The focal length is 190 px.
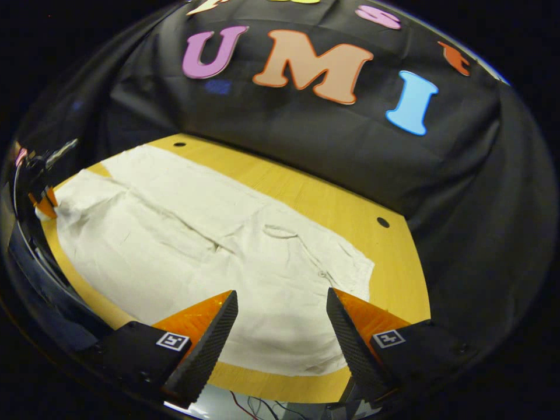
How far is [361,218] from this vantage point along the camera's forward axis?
57.1 centimetres

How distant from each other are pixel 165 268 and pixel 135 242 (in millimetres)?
93

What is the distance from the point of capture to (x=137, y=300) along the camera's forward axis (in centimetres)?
19.6

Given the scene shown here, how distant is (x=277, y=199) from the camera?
529mm

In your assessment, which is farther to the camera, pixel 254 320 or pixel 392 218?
pixel 392 218

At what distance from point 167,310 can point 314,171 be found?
0.67 m

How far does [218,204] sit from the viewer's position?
438mm

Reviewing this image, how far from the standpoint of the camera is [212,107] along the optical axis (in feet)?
2.01

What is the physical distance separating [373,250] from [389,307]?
7.35 inches

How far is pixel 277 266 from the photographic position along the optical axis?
33.4 centimetres

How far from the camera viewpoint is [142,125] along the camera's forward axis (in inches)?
24.60

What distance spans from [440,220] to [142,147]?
1368mm

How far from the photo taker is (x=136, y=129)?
0.61m

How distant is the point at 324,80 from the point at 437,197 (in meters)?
0.73

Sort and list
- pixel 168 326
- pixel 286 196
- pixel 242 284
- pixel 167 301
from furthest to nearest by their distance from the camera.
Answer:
1. pixel 286 196
2. pixel 242 284
3. pixel 167 301
4. pixel 168 326

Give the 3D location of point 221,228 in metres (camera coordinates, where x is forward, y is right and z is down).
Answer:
(0.379, -0.122, 0.043)

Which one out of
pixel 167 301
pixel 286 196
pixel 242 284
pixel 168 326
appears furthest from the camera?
pixel 286 196

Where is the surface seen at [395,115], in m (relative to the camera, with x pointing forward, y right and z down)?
(0.493, 0.406, -0.382)

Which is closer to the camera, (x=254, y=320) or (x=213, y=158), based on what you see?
(x=254, y=320)

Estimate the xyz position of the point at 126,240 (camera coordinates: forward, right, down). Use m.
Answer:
(0.274, -0.301, 0.064)

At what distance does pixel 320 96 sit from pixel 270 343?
73.8 centimetres

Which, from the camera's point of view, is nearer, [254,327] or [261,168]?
[254,327]

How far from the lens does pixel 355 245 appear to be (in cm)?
44.1
